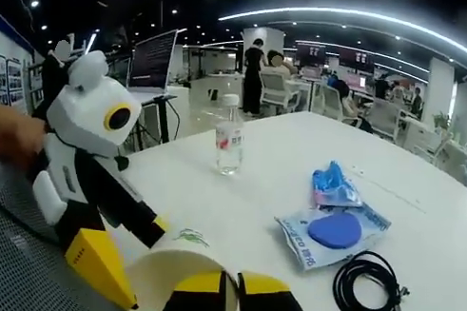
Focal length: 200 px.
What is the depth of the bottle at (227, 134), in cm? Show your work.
True size ≈ 5.3 cm
Opposite edges: (216, 134), (242, 134)
Size in pixels = 242 - 216 = 26 px
Depth = focal length × true size / size in pixels = 200 × 5.3 / 26 = 40.8 cm
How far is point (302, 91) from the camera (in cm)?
317.3
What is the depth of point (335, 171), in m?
0.402
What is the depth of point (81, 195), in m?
0.102
